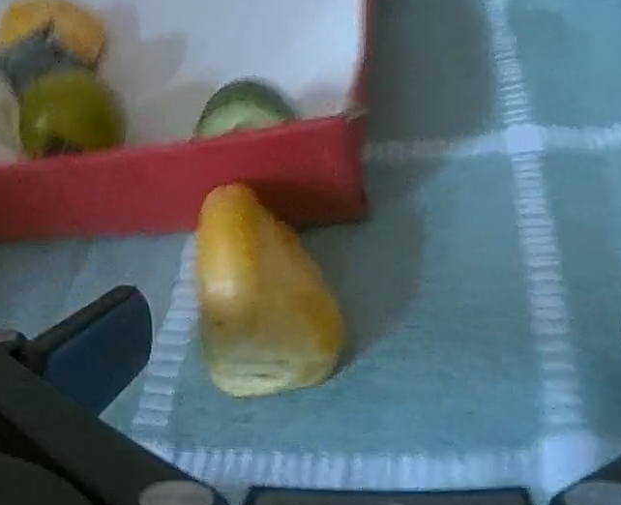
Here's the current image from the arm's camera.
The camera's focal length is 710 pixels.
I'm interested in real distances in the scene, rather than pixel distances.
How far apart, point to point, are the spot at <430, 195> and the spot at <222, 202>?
I get 6.3 centimetres.

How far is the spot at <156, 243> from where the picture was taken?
Roughly 20.0 centimetres from the viewpoint.

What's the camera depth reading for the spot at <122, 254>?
The camera is 19.9 centimetres from the spot at <122, 254>.

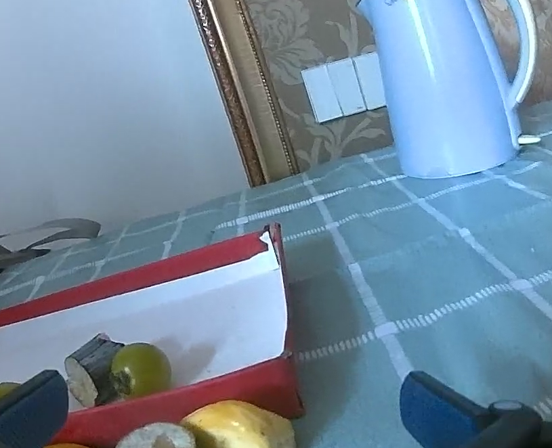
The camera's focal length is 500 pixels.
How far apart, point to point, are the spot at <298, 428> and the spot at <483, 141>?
I get 39.9 centimetres.

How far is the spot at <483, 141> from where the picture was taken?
Roughly 50.3 centimetres from the viewpoint.

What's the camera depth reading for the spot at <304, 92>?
The camera is 79.1 centimetres from the spot at <304, 92>.

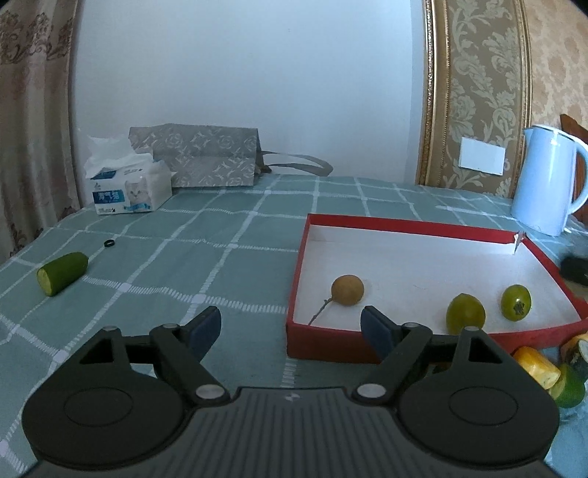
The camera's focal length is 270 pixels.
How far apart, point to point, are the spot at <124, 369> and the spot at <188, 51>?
I get 91.2 centimetres.

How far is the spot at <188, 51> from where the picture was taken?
Roughly 65.3 centimetres from the viewpoint.

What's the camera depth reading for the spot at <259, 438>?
The camera is 4.6 centimetres from the spot at <259, 438>.

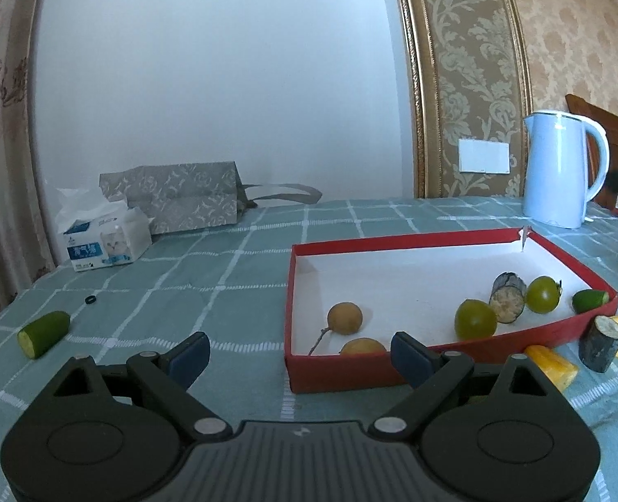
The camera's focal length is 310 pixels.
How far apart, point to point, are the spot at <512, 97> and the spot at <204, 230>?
I get 87.8 centimetres.

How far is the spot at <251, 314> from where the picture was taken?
Roughly 28.0 centimetres from the viewpoint.

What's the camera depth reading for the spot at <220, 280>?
The camera is 35.0 centimetres from the spot at <220, 280>.

